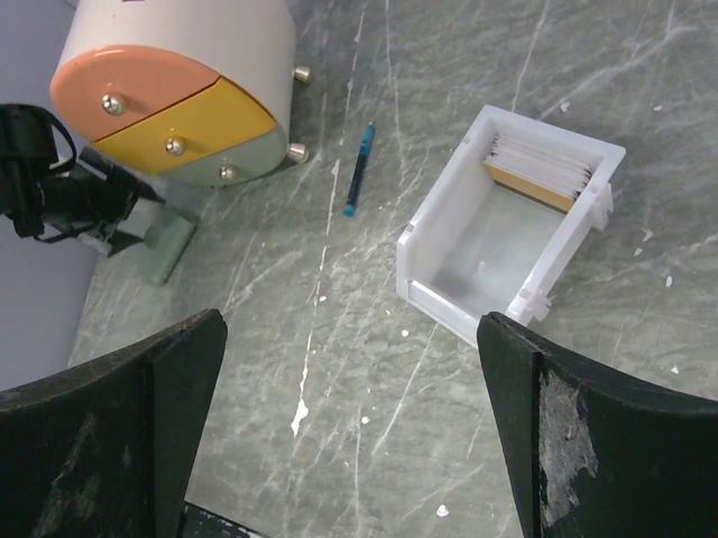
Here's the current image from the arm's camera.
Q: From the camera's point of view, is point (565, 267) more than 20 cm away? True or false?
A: true
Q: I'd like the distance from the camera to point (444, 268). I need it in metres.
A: 0.433
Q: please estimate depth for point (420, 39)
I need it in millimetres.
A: 534
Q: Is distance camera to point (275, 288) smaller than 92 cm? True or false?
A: true
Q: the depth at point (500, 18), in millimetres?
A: 483
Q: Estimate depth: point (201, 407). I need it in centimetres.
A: 12.9
